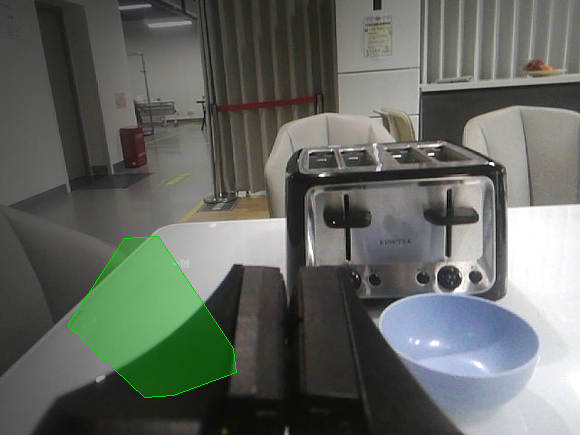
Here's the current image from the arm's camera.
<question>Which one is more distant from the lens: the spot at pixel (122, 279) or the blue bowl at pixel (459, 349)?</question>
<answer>the spot at pixel (122, 279)</answer>
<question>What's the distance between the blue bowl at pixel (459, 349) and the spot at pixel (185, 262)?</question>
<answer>46 cm</answer>
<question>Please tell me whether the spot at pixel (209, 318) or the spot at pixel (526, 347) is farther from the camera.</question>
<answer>the spot at pixel (526, 347)</answer>
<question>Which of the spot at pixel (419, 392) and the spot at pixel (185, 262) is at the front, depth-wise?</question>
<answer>the spot at pixel (419, 392)</answer>
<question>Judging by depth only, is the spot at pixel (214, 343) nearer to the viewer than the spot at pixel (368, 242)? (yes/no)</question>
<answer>yes</answer>
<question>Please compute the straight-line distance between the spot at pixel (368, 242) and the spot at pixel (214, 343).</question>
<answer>46 cm</answer>
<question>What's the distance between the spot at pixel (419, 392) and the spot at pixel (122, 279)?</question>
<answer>69 cm</answer>
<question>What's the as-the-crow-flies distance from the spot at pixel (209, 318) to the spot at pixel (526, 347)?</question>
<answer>38 cm</answer>
